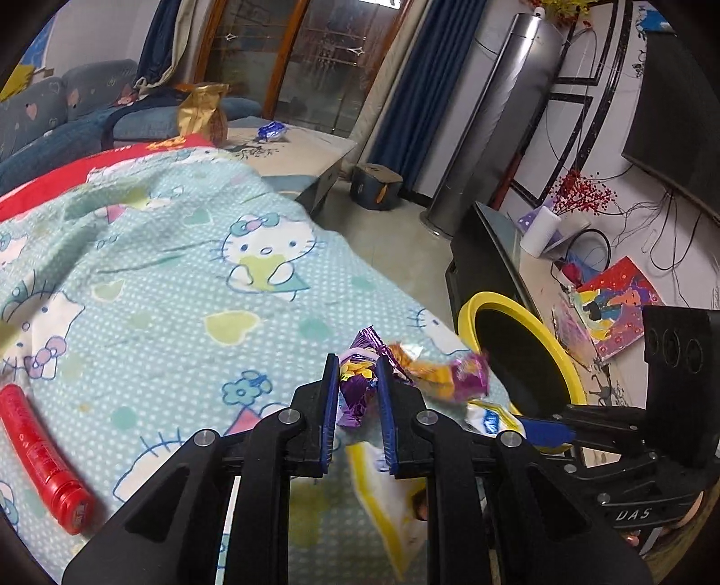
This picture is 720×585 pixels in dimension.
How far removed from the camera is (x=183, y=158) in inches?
12.61

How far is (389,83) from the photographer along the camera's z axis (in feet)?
4.743

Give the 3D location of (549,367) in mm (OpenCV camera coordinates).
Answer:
(339, 127, 393)

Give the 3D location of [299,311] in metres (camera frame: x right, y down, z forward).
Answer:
(-0.042, 0.011, 0.195)

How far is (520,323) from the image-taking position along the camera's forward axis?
0.423m

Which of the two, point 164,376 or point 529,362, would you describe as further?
point 529,362

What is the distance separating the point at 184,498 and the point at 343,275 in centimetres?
20.9

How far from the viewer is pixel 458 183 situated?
1.590 m

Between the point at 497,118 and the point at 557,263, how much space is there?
99.5 cm

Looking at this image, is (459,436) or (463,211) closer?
(459,436)

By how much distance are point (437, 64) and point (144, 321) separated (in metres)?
2.046

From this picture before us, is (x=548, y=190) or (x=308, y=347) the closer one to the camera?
(x=308, y=347)

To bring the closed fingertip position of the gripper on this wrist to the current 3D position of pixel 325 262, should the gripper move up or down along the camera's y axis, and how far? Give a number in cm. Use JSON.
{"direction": "up", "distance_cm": 6.4}

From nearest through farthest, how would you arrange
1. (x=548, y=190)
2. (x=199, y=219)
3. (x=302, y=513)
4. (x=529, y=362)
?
(x=302, y=513)
(x=199, y=219)
(x=529, y=362)
(x=548, y=190)

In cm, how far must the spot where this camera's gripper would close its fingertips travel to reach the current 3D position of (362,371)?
1.8

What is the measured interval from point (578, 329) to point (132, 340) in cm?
86.5

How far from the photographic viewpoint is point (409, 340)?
0.210m

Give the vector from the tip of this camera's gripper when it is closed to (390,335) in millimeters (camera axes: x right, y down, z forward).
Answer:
(25, -4, 79)

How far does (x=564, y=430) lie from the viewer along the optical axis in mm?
124

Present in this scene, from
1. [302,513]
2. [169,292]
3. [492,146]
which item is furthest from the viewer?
[492,146]

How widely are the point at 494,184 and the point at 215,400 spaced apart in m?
1.946

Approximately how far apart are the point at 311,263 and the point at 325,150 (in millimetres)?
1057

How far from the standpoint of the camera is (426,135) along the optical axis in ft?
5.517

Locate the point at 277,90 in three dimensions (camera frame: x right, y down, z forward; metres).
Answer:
(-0.667, -1.697, 1.756)

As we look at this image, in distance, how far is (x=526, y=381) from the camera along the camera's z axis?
428 mm

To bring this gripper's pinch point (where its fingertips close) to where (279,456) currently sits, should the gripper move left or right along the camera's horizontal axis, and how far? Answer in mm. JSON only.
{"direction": "left", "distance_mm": 20}

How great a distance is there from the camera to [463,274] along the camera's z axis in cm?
113.6
